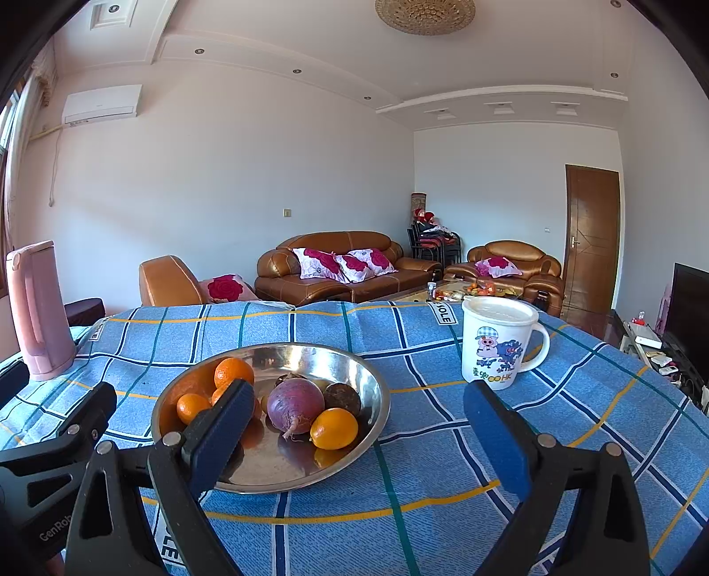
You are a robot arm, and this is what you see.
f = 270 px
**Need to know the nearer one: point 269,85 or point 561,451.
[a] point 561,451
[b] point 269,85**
[a]

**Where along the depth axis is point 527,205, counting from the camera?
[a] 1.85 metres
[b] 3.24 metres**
[b]

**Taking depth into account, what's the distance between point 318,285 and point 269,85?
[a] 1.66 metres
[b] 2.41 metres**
[b]

